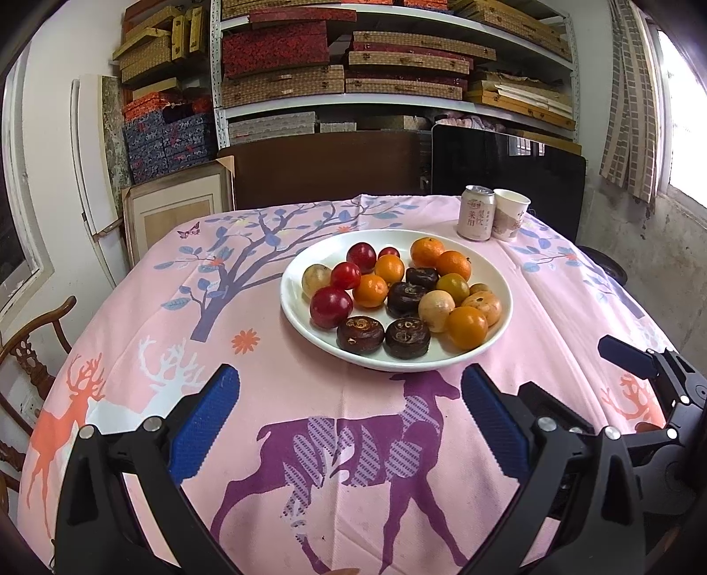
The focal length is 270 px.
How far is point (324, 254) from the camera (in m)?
0.360
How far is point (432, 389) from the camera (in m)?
0.213
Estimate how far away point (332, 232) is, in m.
0.472
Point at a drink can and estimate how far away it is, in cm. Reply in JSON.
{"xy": [477, 210], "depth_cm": 41.1}
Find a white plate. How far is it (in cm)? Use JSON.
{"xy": [330, 252], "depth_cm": 36.5}
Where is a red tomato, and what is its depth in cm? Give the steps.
Position in the image: (347, 274)
Opposite edges: (331, 273), (360, 277)
Span in the image = √((360 - 331)² + (277 - 273)²) = 29 px
Physical span ≈ 2.9 cm
Distance = focal length × physical span / span in the image = 270 × 2.9 / 29 = 27.0 cm
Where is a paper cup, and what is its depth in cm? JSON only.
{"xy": [511, 204], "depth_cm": 39.2}
